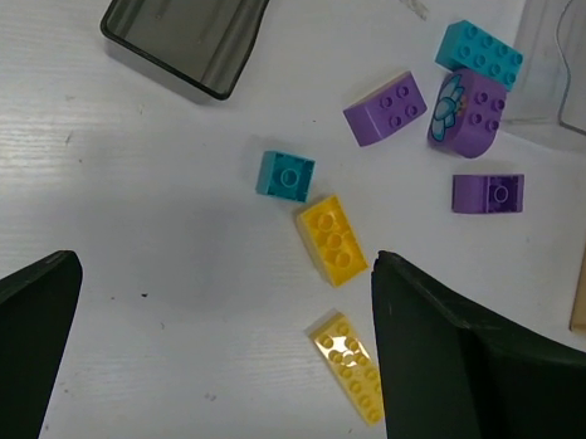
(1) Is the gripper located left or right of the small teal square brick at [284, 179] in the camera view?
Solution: left
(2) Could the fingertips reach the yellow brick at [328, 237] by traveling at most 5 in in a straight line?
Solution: no
